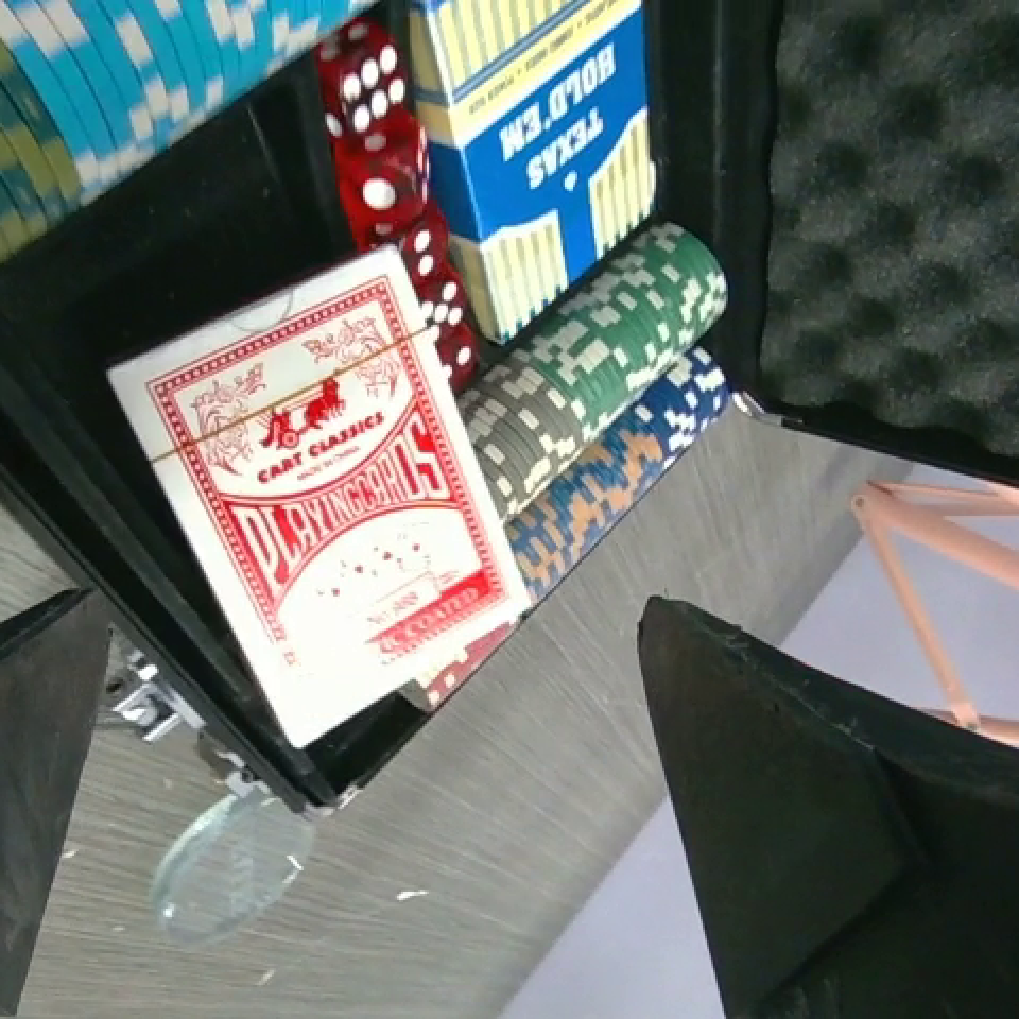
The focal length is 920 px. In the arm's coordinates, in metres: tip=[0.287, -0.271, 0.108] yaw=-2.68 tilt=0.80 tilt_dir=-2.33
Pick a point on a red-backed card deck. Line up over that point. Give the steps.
Red-backed card deck: pixel (289, 408)
Spot straight below the gripper: (178, 488)
Gap right in the image ≈ 0.026 m
Gap up in the image ≈ 0.009 m
Image right, in the arm's axes = (cos(yaw), sin(yaw)) = (cos(-2.68), sin(-2.68)) = (-0.895, -0.445)
Image up, in the arm's axes = (-sin(yaw), cos(yaw)) = (0.445, -0.895)
Move = gap right × image right + gap up × image up = 0.026 × (-0.895, -0.445) + 0.009 × (0.445, -0.895) = (-0.019, -0.020) m
Goal = tip + move = (0.287, -0.271) + (-0.019, -0.020) = (0.268, -0.291) m
Length of the move = √((-0.019)² + (-0.020)²) = 0.028 m
Already lined up (within 0.02 m)? 0.028 ≥ 0.02, so no
